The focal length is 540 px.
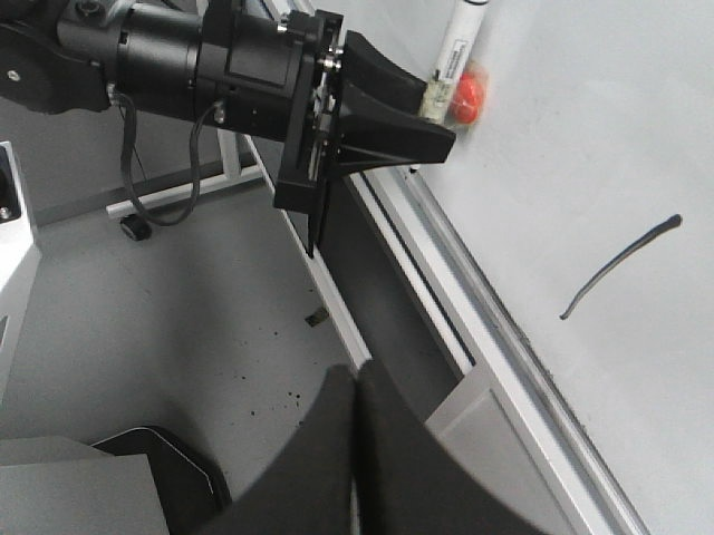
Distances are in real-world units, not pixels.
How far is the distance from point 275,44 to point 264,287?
3.449 feet

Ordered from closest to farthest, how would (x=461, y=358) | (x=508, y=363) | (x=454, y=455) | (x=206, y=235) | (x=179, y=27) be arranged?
1. (x=179, y=27)
2. (x=508, y=363)
3. (x=461, y=358)
4. (x=454, y=455)
5. (x=206, y=235)

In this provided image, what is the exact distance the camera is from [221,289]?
1.268 meters

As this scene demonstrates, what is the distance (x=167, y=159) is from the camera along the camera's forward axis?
4.024 feet

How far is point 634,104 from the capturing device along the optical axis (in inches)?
8.32

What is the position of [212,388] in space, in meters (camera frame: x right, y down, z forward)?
(-0.310, 0.276, 1.144)

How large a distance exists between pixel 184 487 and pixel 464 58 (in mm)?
863

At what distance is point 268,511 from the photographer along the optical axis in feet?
0.209

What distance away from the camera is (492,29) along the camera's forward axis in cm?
27.2

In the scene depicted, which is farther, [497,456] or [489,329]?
[497,456]

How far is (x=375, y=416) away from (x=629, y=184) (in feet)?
0.602

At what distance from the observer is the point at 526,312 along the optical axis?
0.327m

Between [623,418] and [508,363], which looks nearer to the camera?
[623,418]

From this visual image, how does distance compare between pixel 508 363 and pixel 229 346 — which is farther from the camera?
pixel 229 346

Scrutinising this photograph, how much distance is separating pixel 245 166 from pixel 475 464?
1.017m

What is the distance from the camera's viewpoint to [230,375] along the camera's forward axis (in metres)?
1.164

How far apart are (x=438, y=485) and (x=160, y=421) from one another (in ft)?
3.754

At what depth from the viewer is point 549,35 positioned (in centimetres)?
23.9

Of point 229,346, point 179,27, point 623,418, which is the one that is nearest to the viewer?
point 179,27

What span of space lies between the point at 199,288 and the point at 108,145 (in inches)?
14.16

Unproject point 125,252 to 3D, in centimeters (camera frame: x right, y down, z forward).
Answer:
(-55.3, -0.9, 128.9)

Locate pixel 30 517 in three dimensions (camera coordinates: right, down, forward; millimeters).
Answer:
(-335, 266, 557)

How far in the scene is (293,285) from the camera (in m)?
1.286
